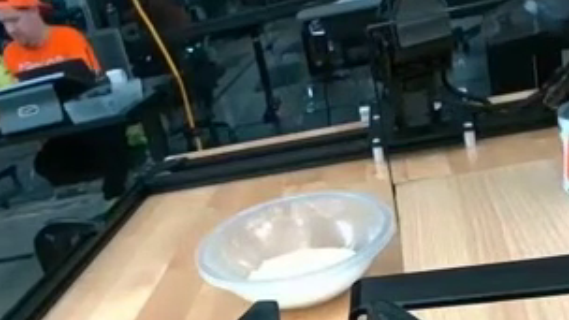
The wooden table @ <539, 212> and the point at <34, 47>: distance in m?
2.38
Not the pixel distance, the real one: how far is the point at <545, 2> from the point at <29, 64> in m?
2.33
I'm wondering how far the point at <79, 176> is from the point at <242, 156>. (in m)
2.02
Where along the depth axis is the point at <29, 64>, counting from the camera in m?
2.37
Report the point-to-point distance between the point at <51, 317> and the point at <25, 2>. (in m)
2.13
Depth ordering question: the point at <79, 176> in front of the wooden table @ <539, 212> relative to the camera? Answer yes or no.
No
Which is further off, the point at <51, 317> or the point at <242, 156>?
point at <242, 156>
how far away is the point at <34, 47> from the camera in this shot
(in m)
2.43
